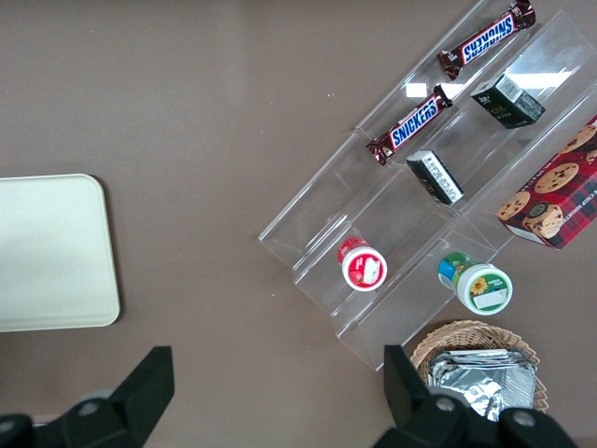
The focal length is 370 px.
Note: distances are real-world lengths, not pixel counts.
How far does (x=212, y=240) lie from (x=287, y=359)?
246mm

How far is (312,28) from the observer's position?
0.561 metres

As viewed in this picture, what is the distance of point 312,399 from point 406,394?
61.1 centimetres

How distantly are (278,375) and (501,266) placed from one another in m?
0.421

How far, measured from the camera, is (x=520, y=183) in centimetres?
53.8

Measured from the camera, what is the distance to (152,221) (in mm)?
613

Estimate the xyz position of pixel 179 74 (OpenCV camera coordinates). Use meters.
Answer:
(-0.192, -0.227, 0.574)

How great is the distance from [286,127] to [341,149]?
9.4 cm

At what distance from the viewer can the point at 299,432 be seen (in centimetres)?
67.1

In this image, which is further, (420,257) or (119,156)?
(119,156)

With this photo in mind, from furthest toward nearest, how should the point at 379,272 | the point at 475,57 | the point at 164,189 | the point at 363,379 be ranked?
the point at 363,379 → the point at 164,189 → the point at 475,57 → the point at 379,272

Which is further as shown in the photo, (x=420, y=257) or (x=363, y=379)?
(x=363, y=379)

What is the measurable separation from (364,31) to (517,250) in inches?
16.74

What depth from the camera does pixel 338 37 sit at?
1.846ft

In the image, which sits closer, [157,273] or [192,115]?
[192,115]

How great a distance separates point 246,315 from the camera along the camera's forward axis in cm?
63.4

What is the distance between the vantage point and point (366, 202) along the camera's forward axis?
59.5cm

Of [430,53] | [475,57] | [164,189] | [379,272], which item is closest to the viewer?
[379,272]

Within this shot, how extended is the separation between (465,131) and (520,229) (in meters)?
0.200

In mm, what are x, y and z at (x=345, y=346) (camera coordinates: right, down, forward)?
(71, 216, 636)

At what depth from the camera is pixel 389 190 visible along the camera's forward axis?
592 millimetres

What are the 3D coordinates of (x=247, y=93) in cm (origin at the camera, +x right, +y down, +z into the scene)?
(-8.8, -19.9, 57.7)

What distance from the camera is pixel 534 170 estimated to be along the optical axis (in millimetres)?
542
